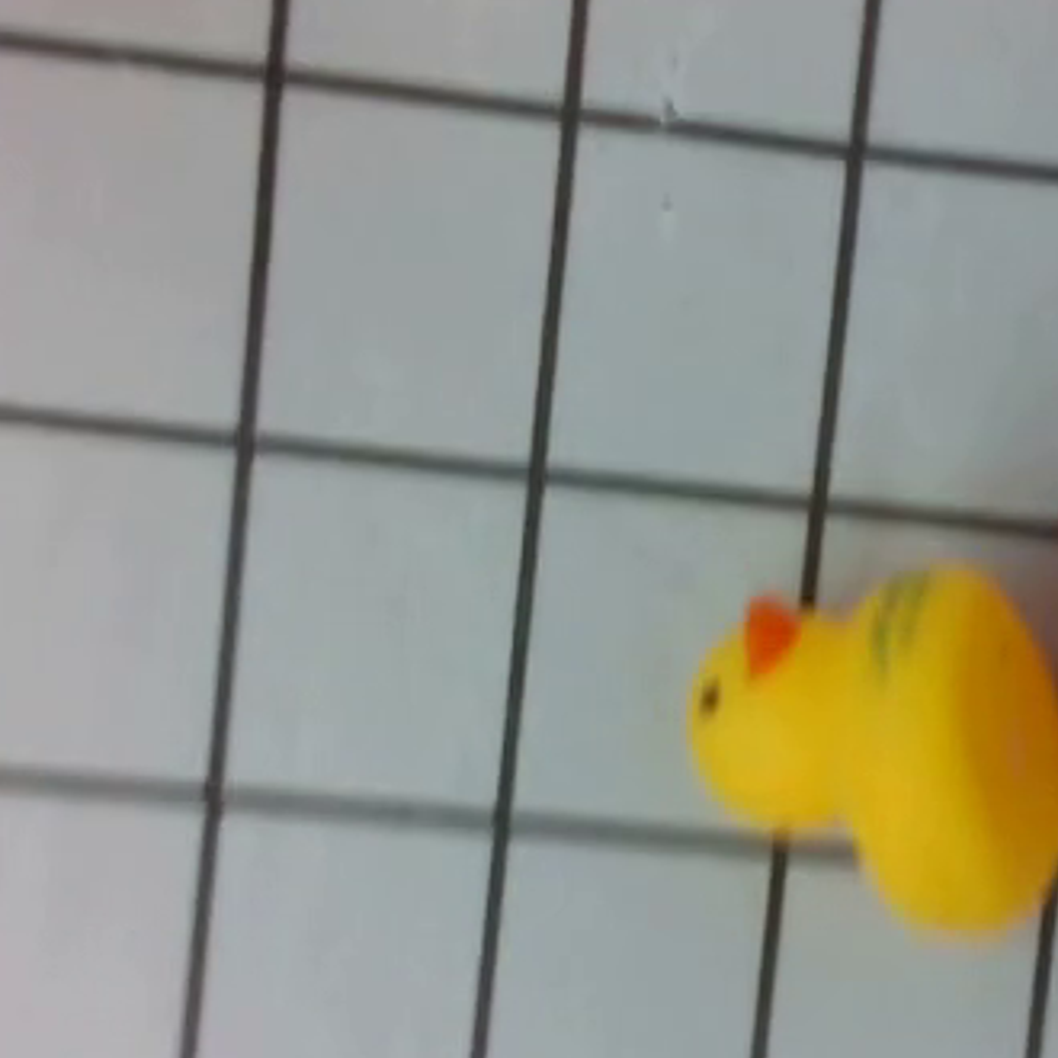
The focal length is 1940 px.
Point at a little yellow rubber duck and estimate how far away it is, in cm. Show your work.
Position in the image: (902, 719)
Endpoints: (848, 822), (991, 583)
Size in the image = sqrt((991 - 848)^2 + (822 - 583)^2) = 279 px
Real size ≈ 3.6 cm
Distance from the camera = focal length * real size / size in the image = 1940 * 3.6 / 279 = 25.0 cm
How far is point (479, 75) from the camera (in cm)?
26.3
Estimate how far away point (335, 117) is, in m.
0.263
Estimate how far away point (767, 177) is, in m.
0.268
